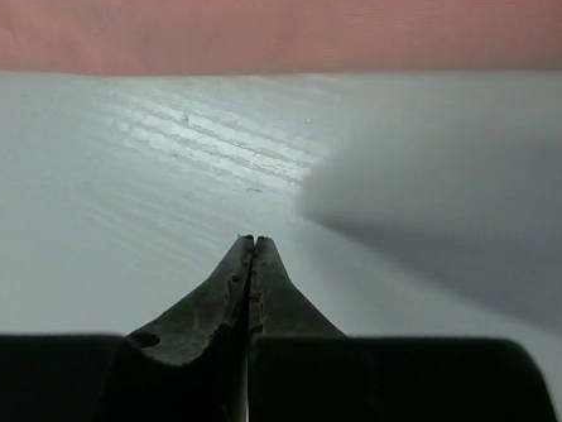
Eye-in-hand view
which farther the spot at column 163, row 185 or the spot at column 531, row 377: The spot at column 163, row 185.
farther from camera (the spot at column 550, row 6 vs the spot at column 210, row 8): The spot at column 210, row 8.
